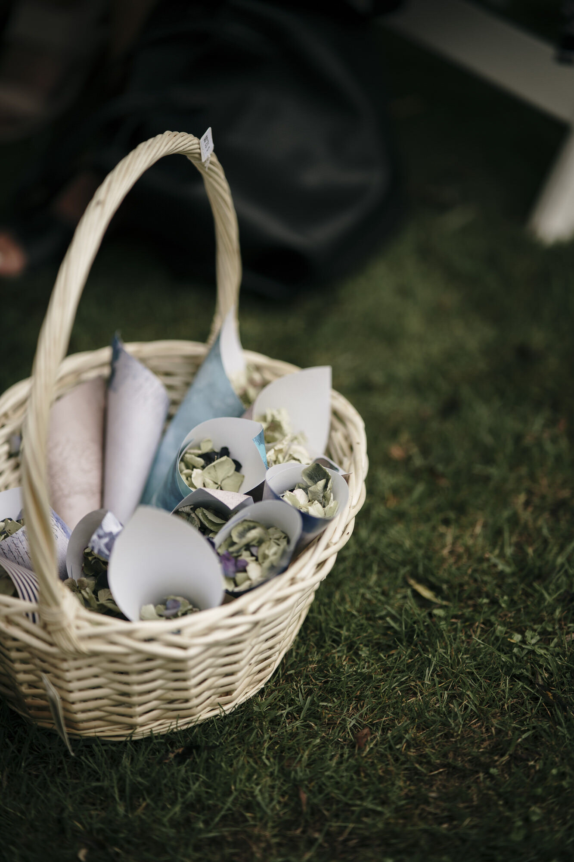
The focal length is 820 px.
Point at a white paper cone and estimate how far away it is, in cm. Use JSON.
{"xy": [131, 430], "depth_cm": 72.3}
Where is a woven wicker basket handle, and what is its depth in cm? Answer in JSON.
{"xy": [61, 330], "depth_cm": 52.1}
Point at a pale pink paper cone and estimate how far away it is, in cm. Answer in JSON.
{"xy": [77, 451], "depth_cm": 73.4}
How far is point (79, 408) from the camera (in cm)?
74.9
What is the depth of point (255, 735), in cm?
64.9
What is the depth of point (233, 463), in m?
0.668
